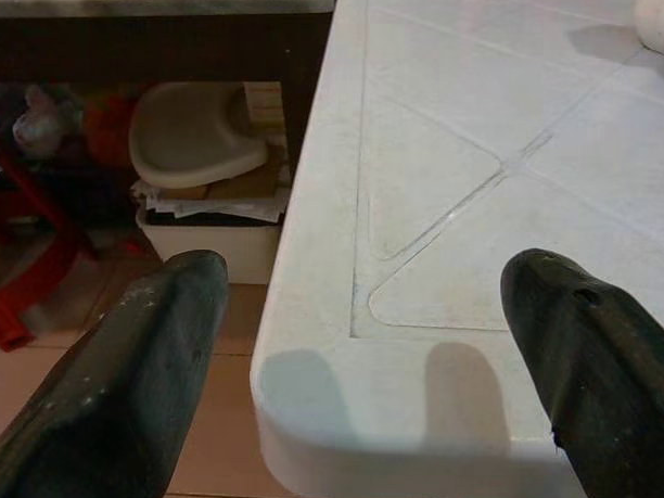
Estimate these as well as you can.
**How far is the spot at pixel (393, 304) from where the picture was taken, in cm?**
14.3 cm

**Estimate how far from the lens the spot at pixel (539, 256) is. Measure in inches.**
3.7 in

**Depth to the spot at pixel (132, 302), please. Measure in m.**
0.073 m

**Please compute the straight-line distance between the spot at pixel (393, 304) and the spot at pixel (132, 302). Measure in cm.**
8.8 cm

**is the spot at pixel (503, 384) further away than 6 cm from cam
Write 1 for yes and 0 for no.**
1

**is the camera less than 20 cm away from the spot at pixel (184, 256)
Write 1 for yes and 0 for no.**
1

